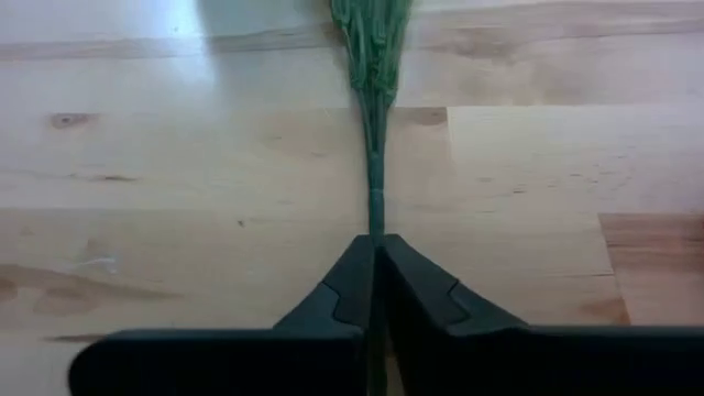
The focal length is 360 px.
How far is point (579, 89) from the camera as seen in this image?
0.372ft

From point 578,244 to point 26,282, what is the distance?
15.7cm

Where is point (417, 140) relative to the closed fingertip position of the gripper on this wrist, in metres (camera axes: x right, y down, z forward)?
(0.010, -0.035, 0.002)

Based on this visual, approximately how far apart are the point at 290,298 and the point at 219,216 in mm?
36

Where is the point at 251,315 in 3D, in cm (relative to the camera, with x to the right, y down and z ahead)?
(-2.8, 3.5, 10.2)

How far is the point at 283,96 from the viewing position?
13.1cm

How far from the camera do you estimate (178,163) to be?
0.123m

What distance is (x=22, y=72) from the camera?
0.142m

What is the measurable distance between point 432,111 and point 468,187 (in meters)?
0.028

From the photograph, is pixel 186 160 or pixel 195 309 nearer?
pixel 195 309

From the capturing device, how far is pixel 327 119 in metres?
0.119

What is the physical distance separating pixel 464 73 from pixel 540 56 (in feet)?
0.087

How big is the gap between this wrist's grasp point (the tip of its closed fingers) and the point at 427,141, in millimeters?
37

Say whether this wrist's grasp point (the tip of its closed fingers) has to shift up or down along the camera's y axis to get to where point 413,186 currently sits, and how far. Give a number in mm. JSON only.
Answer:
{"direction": "up", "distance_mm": 21}

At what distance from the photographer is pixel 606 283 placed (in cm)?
9.0

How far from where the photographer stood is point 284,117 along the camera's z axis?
12.7 centimetres

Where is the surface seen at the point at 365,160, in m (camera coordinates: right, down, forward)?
(0.005, -0.010, 0.110)

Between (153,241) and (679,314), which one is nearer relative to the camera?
(679,314)

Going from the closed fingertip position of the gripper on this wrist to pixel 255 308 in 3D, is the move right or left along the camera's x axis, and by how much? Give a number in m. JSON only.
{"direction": "left", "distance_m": 0.038}

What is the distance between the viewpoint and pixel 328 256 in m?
0.105

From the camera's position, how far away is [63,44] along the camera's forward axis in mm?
147

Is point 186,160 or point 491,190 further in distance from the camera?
point 186,160

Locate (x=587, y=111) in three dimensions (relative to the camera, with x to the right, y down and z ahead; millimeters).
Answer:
(74, -26, 110)

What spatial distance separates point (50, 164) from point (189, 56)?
63 millimetres
